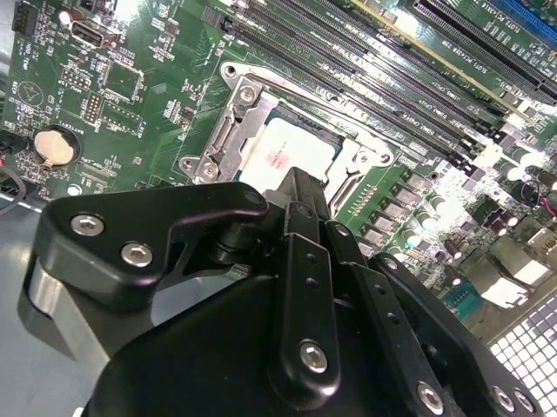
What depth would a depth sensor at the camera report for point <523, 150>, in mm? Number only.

187

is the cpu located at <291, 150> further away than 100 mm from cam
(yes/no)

Yes.

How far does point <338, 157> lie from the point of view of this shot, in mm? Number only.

186

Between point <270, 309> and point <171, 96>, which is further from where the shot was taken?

point <171, 96>

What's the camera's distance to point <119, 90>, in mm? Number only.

175

